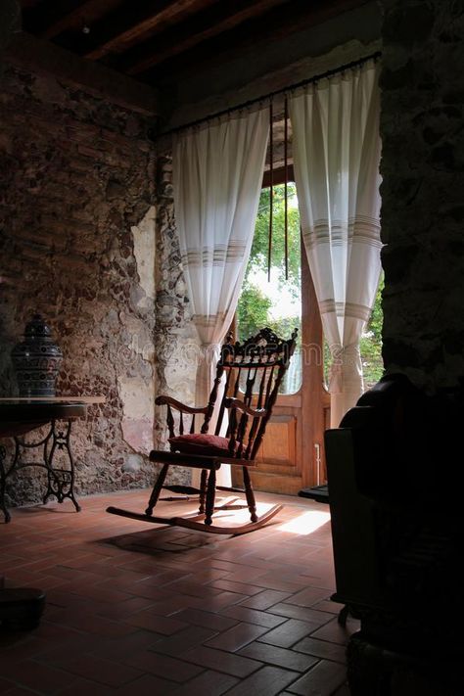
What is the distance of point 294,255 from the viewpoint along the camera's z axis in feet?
14.8

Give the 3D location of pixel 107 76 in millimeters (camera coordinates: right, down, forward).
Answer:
(-925, -2010, 4574)

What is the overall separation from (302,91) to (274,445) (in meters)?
2.43

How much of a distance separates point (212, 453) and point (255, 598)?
1.01 meters

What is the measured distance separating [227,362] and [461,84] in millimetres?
2107

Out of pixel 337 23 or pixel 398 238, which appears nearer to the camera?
pixel 398 238

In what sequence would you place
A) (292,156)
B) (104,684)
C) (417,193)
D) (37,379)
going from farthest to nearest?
(292,156)
(37,379)
(417,193)
(104,684)

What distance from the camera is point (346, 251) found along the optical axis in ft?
12.2

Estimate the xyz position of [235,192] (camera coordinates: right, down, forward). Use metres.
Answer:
(0.02, -1.10, 4.36)

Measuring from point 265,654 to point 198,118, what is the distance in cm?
395

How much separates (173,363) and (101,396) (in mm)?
878

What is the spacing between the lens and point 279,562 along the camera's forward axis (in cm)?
273

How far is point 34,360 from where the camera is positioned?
3744 millimetres

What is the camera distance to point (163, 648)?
1812 mm

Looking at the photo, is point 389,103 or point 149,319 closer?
point 389,103

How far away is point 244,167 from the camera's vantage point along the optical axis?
14.1ft

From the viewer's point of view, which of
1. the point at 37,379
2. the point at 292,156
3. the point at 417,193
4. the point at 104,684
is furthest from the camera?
the point at 292,156

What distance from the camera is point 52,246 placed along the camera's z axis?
13.9ft

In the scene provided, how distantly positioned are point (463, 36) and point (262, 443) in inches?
120

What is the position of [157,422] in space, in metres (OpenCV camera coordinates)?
(-0.58, 0.58, 4.80)

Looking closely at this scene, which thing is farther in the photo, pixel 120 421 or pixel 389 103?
pixel 120 421

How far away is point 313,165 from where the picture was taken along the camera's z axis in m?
3.88

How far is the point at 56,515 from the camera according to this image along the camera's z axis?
12.2ft
